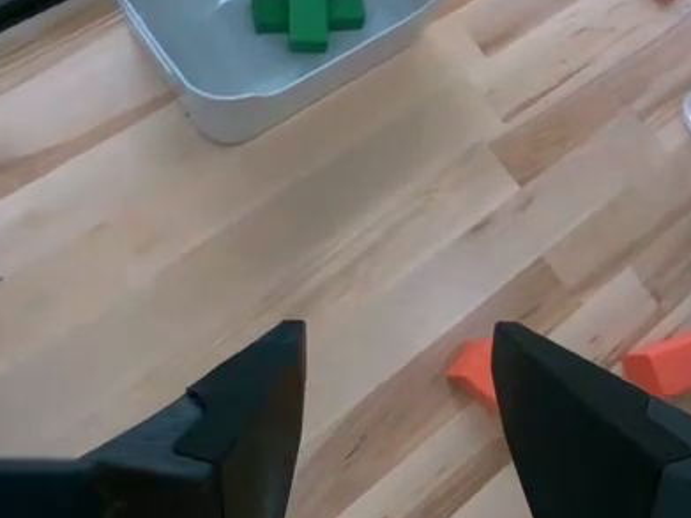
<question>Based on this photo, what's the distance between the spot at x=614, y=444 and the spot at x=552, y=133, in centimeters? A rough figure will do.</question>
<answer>38 centimeters</answer>
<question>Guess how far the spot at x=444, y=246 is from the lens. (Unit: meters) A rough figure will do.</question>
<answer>0.38 meters</answer>
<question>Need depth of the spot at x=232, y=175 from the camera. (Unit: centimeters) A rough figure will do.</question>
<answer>36 centimeters</answer>
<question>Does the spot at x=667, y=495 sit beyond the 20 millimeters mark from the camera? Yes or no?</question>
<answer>yes</answer>
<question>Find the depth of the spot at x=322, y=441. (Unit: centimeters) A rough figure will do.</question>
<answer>34 centimeters</answer>
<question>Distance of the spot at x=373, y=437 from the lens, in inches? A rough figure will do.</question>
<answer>14 inches</answer>
